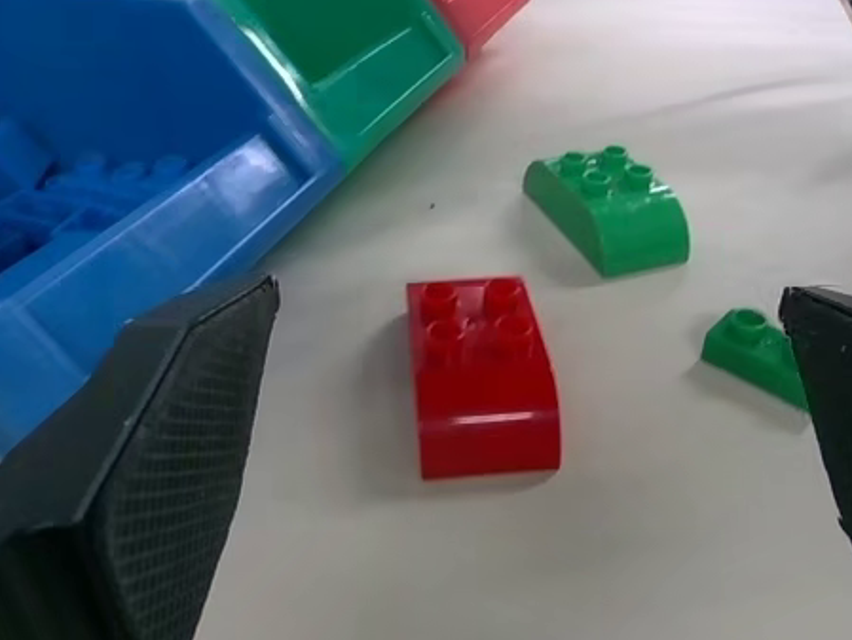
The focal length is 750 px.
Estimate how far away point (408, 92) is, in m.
0.287
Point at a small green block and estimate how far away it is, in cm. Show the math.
Pixel: (606, 200)
Edges: (575, 244), (651, 173)
Apparent span = √((651 - 575)² + (244 - 173)²) = 104 px
True span ≈ 3.5 cm
Distance = focal length × true span / apparent span = 750 × 3.5 / 104 = 25.2 cm
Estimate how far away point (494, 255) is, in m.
0.249
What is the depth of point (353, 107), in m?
0.253
